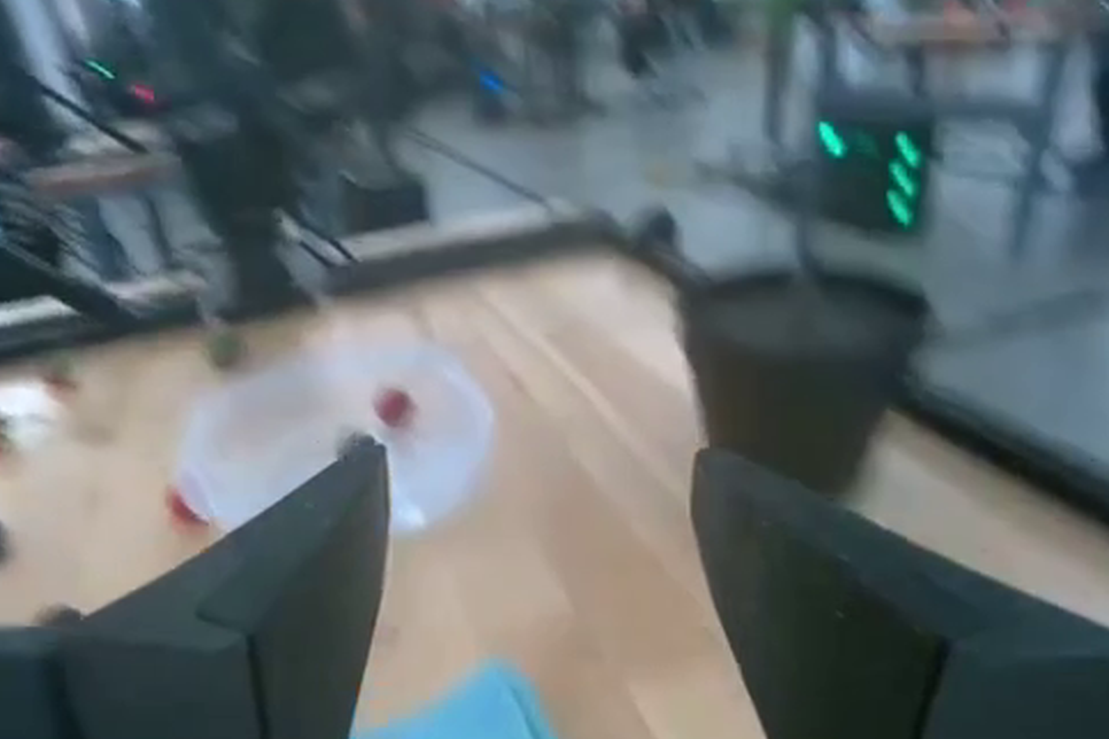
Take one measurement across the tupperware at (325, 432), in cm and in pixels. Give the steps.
Actual size: about 18.2 cm
Edge pixels: (184, 432), (494, 432)
Size in pixels = 494 - 184 = 310 px
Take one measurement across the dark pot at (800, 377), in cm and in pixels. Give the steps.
Actual size: about 10.7 cm
Edge pixels: (683, 311), (889, 402)
Size in pixels = sqrt((889 - 683)^2 + (402 - 311)^2) = 225 px
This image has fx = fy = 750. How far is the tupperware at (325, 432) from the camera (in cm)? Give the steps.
Distance from the camera = focal length * actual size / size in pixels = 750 * 18.2 / 310 = 44.0 cm
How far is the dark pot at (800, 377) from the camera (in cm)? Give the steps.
Distance from the camera = focal length * actual size / size in pixels = 750 * 10.7 / 225 = 35.7 cm
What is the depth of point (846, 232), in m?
3.206
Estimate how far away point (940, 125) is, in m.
2.860
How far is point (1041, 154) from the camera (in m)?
2.658
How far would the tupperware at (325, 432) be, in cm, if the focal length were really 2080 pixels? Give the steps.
Distance from the camera = focal length * actual size / size in pixels = 2080 * 18.2 / 310 = 122.1 cm
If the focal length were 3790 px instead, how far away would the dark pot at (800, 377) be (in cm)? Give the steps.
Distance from the camera = focal length * actual size / size in pixels = 3790 * 10.7 / 225 = 180.2 cm
